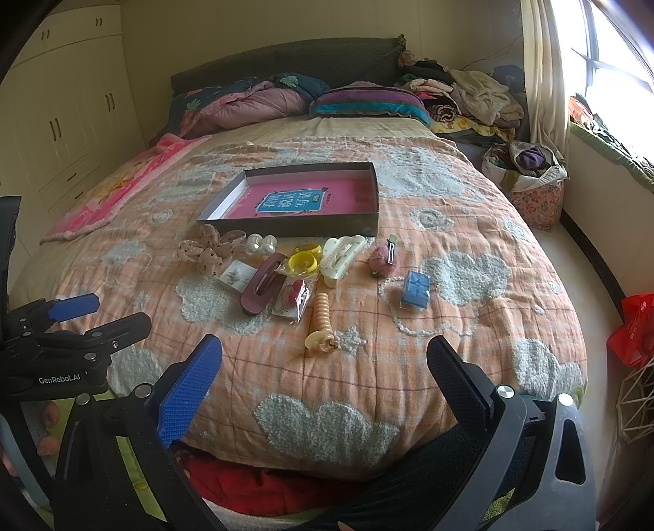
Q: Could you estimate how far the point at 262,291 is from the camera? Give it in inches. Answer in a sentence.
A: The camera sees the point at 262,291 at a depth of 11.6 inches.
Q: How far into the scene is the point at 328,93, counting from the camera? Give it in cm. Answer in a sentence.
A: The distance from the camera to the point at 328,93 is 112.6 centimetres.
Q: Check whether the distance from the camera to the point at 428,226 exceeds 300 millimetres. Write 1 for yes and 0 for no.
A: 1
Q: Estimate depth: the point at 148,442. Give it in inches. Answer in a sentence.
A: In camera coordinates, the point at 148,442 has a depth of 1.7 inches.
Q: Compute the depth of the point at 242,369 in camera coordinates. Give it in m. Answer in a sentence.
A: The point at 242,369 is at a depth of 0.243 metres.
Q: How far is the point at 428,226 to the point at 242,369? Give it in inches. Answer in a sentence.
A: Measured in 3D, the distance from the point at 428,226 to the point at 242,369 is 13.6 inches.
